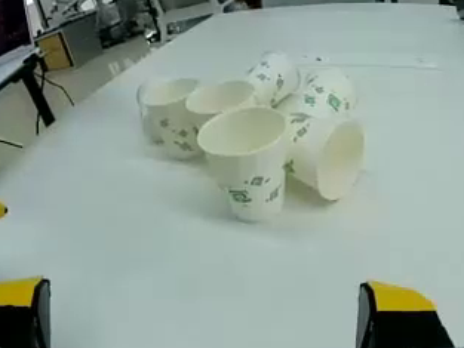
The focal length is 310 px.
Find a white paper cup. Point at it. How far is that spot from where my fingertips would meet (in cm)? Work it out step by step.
Where the fingertips would meet: pixel (227, 260), depth ≈ 12.8 cm
White paper cup: pixel (245, 142), depth ≈ 27.8 cm
Forward = object depth - fingertip depth = 27.8 - 12.8 = 15.0 cm
Right of the fingertips ≈ 2.8 cm
Down from the fingertips ≈ -4.7 cm
Straight-line distance = √(forward² + right² + down²) = √(15.0² + 2.8² + (-4.7)²) = 16.0 cm
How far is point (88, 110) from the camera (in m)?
0.645
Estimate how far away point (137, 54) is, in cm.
422.6
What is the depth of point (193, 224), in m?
0.287
